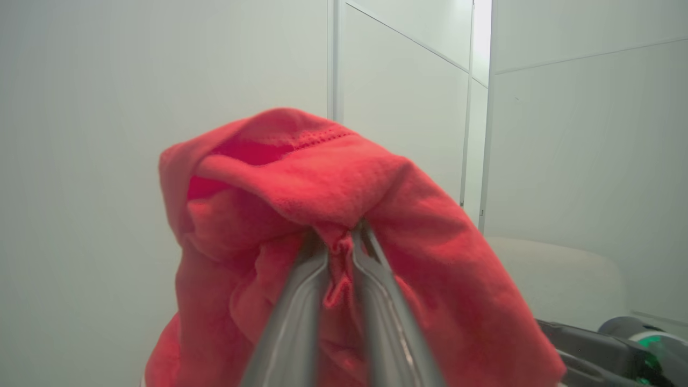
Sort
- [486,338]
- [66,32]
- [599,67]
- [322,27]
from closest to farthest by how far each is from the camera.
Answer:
1. [486,338]
2. [66,32]
3. [322,27]
4. [599,67]

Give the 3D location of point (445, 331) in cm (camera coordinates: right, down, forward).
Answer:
(3.6, 5.1, 9.1)

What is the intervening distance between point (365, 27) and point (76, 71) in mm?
701

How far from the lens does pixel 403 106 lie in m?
0.967

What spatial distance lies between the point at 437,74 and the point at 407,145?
13.63 inches

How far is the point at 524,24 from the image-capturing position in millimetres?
1014

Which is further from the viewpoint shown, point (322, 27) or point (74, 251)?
point (322, 27)

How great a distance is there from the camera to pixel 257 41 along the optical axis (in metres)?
0.603

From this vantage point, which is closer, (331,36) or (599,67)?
(331,36)

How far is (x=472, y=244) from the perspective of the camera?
0.089 metres

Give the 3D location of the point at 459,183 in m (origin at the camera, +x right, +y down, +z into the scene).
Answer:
(0.594, -0.017, 1.328)

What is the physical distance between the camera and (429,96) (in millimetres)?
1067

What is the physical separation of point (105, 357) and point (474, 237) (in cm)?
72.5

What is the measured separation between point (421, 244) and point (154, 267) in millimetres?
631

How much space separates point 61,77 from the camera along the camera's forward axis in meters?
0.392

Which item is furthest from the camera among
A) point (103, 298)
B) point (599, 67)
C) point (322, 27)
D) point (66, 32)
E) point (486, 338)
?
point (599, 67)

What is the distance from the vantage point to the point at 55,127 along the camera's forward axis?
400 mm

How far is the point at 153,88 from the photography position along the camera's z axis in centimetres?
48.3

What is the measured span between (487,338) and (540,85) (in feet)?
4.153

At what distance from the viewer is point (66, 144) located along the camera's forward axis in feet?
1.360

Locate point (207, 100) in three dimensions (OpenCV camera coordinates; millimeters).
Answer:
(-285, -184, 553)

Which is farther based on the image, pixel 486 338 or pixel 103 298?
pixel 103 298

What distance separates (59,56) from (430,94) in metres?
1.072
